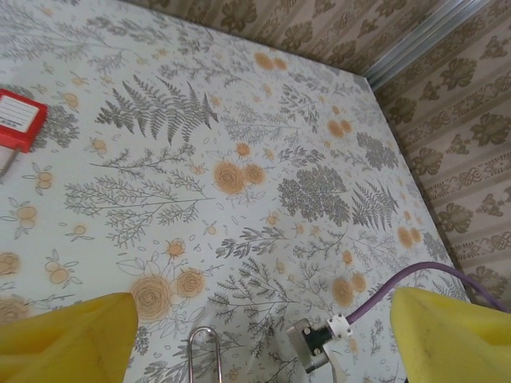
To aim the arm at the small red square padlock near (21, 115), jog it 212 millimeters left and 14 millimeters up.
In the pointing direction, the distance still to close between the jaws and the small red square padlock near (21, 115) is 205 millimeters.
